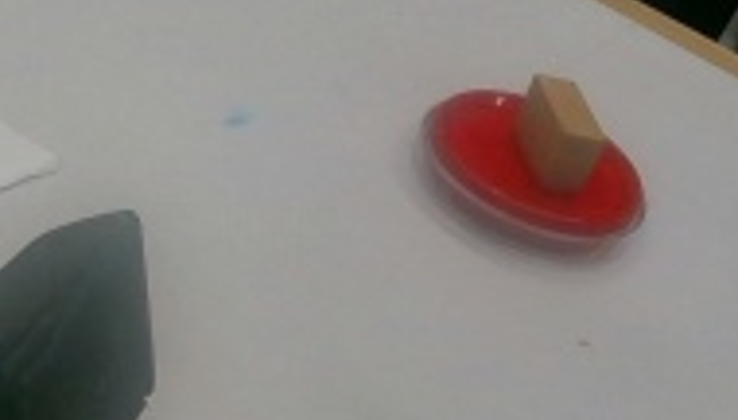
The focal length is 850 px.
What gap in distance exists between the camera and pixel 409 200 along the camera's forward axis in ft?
0.889

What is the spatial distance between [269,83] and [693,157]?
181mm

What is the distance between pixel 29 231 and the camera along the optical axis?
0.213m

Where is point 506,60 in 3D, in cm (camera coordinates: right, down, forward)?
(6.1, -6.6, 37.5)

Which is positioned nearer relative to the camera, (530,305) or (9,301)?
(9,301)

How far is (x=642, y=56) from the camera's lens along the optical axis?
1.395 ft

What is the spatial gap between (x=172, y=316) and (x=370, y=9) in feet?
0.693

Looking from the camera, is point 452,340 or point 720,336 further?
point 720,336

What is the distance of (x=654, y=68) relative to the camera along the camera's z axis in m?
0.421

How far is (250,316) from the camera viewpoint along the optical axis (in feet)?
0.694

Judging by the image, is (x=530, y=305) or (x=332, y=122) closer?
(x=530, y=305)

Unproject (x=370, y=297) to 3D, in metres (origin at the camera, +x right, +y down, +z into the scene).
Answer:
(0.001, 0.024, 0.230)

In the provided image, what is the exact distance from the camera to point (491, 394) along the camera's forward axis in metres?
0.214

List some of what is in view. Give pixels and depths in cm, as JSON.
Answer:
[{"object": "red dish", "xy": [487, 157], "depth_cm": 27.4}]

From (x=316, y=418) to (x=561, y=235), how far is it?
10.4cm

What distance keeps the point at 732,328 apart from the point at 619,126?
0.117 m

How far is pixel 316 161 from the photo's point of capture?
0.897 ft

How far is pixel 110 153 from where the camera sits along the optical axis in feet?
0.810
